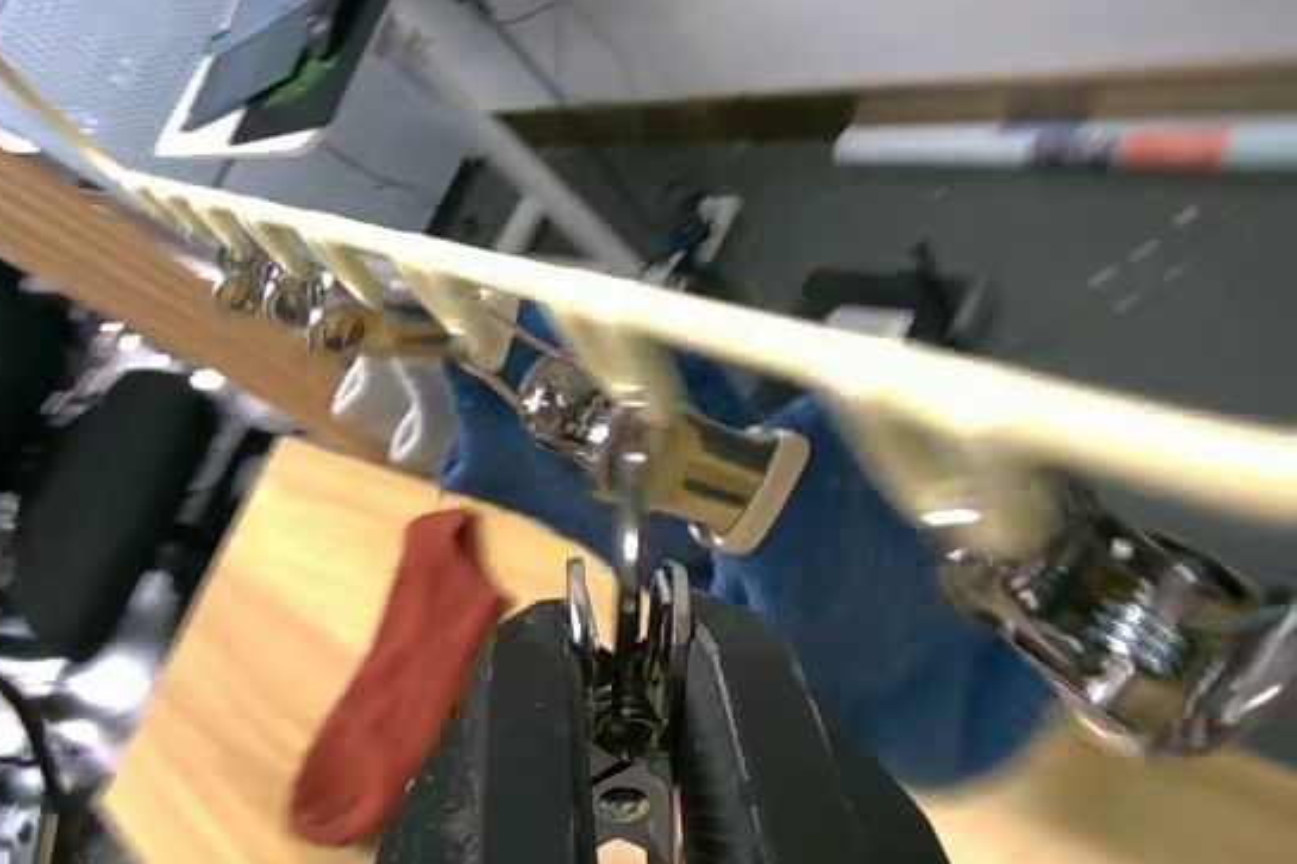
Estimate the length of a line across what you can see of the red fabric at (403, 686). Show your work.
Actual size: about 18.3 cm
Edges: (335, 842), (475, 522)
Size in the image = sqrt((475 - 335)^2 + (842 - 522)^2) = 349 px
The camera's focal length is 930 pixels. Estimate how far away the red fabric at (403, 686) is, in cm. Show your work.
Depth = focal length * actual size / size in the image = 930 * 18.3 / 349 = 48.8 cm
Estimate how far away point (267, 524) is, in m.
0.668
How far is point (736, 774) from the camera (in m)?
0.070
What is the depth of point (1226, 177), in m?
0.973
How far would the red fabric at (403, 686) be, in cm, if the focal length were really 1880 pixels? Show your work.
Depth = focal length * actual size / size in the image = 1880 * 18.3 / 349 = 98.6 cm
